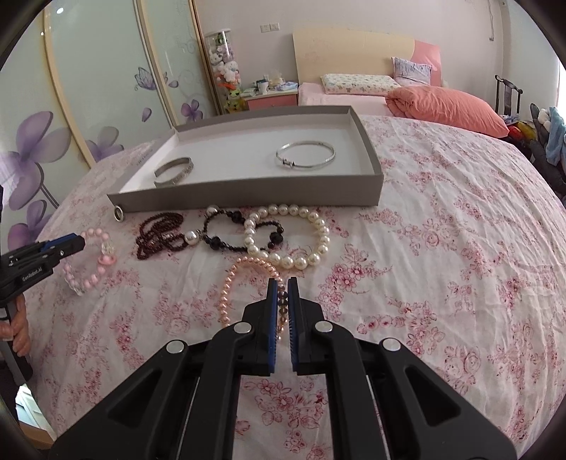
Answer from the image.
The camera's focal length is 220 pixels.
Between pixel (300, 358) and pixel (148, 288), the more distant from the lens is pixel (148, 288).
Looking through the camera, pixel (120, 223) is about 22.9 centimeters away.
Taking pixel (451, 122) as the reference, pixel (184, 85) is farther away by 63.6 centimeters.
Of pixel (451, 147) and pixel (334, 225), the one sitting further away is pixel (451, 147).
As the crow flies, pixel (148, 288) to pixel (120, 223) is 13.4 centimeters.
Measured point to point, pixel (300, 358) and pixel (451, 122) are 123.2 centimeters apart.
